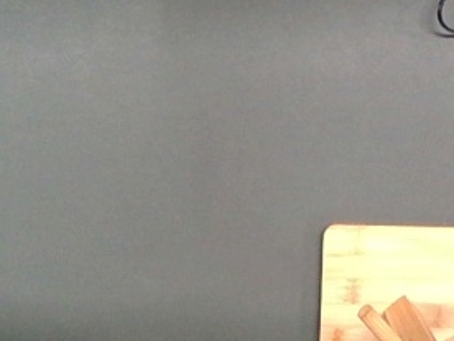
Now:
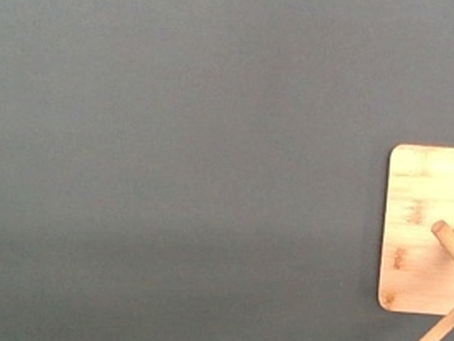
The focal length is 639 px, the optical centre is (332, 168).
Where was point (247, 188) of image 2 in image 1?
[180, 276]
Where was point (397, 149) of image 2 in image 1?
[329, 229]
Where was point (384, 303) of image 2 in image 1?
out of view
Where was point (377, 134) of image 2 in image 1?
[309, 215]
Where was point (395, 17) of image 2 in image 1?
[321, 101]
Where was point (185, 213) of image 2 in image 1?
[116, 305]
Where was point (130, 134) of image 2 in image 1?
[58, 226]
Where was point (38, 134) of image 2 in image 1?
out of view
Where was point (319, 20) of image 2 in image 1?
[247, 106]
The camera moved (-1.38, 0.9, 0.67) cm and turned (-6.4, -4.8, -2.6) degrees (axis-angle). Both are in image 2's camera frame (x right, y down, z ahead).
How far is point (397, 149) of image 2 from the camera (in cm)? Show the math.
Match in image 1: (329, 229)
Lens distortion: small
With the camera's turn undone = (329, 229) rotated by (6.4, 4.8, 2.6) degrees = (381, 159)
Disparity in x = 381 - 397 = -16 px
Pixels from centre = 381 - 332 = 49 px
Depth = (focal length · move right - pixels from centre · move ahead) / disparity = (639 · (-1.38) - 49 · 0.67) / (-16) = (-881.82 - 32.83) / (-16) = -914.65 / (-16) = 57.2 cm
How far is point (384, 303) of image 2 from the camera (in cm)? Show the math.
Match in image 1: out of view, so can't triangulate
Depth ≈ 60.5 cm
